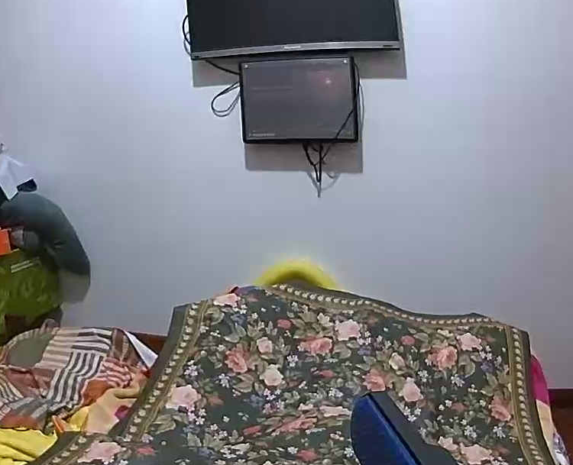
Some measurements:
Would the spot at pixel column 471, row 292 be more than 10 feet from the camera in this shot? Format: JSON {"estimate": false}
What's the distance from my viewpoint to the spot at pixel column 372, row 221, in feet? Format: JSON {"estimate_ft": 5.4}
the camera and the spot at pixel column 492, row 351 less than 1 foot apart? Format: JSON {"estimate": false}
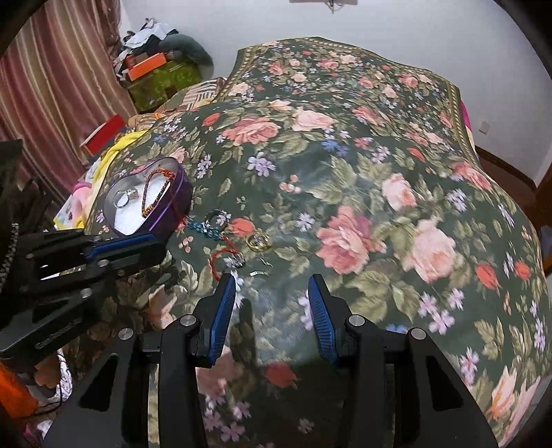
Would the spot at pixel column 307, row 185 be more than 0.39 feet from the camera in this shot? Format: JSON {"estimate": true}
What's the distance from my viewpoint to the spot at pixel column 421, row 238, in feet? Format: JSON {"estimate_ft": 0.4}
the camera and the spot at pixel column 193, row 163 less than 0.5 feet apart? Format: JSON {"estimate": false}
